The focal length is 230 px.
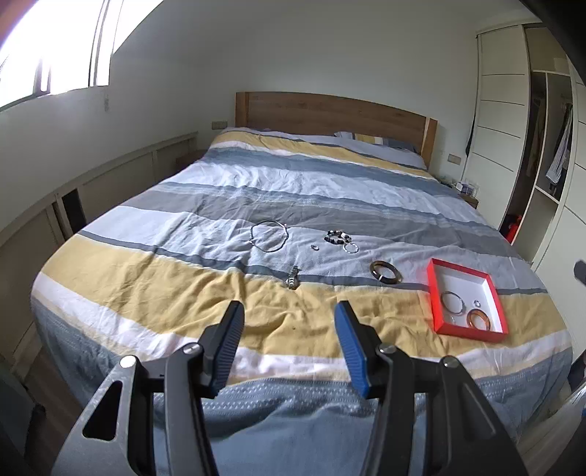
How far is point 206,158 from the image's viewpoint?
3.979ft

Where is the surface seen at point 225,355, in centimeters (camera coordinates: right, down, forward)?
(-2.6, 4.5, 8.2)

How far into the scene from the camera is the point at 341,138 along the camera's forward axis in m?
1.593

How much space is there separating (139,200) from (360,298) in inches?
31.18

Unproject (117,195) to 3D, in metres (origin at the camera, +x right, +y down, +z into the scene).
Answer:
(-1.140, -0.336, 1.134)

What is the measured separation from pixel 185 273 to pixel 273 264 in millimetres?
187

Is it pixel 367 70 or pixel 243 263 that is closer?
pixel 243 263

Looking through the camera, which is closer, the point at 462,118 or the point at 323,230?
the point at 323,230

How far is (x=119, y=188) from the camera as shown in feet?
3.776

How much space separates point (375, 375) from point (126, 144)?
169.7cm

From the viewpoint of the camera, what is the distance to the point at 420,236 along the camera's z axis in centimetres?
63.1

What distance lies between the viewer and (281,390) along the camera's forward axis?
24.5 centimetres

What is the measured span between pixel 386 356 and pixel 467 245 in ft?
2.604

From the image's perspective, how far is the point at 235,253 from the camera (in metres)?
0.488

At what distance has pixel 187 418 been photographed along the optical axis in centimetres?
4.3

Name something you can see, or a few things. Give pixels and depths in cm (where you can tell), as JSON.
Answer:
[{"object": "small ring", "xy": [314, 248]}, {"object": "brown bangle", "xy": [385, 272]}, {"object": "shallow red box", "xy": [432, 293], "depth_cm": 41.2}, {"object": "thin necklace", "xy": [269, 238]}, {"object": "thin silver bangle", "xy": [453, 301]}, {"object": "silver hoop", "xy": [351, 248]}]

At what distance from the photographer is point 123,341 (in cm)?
27.3

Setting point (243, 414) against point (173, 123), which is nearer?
point (243, 414)
